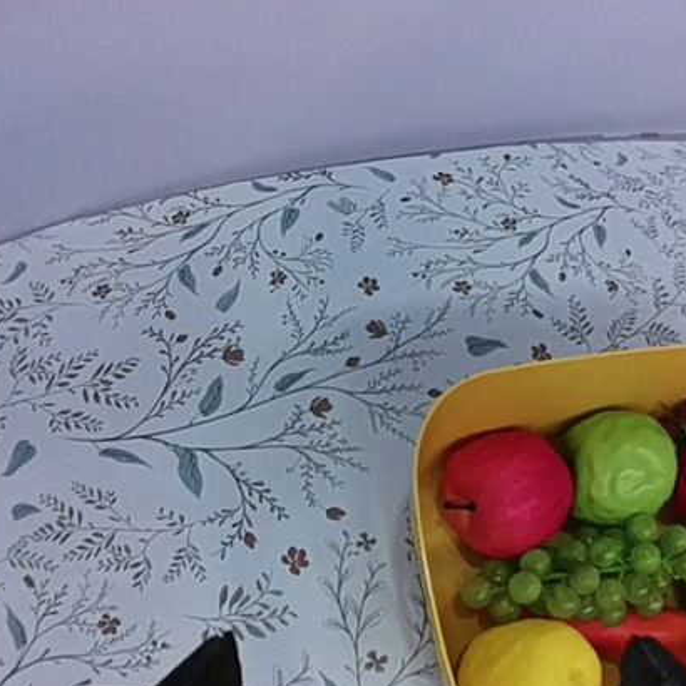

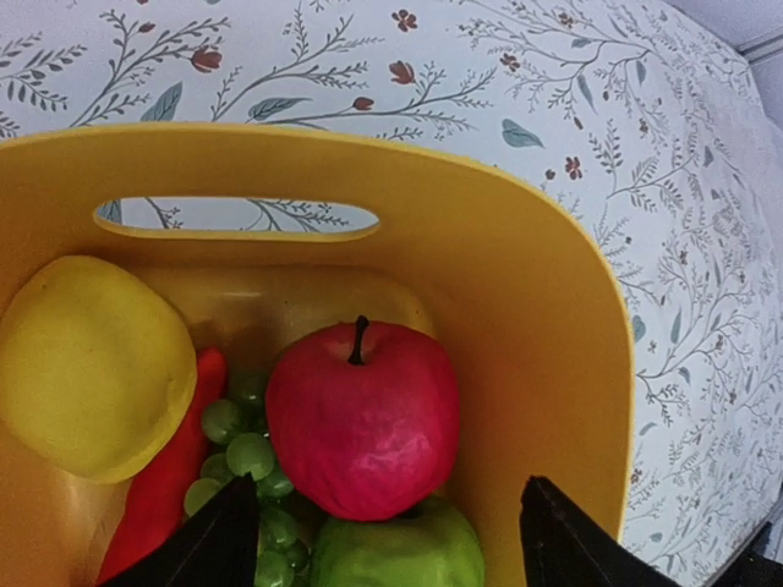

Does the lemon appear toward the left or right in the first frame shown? right
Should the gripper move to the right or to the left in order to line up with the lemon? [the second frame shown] left
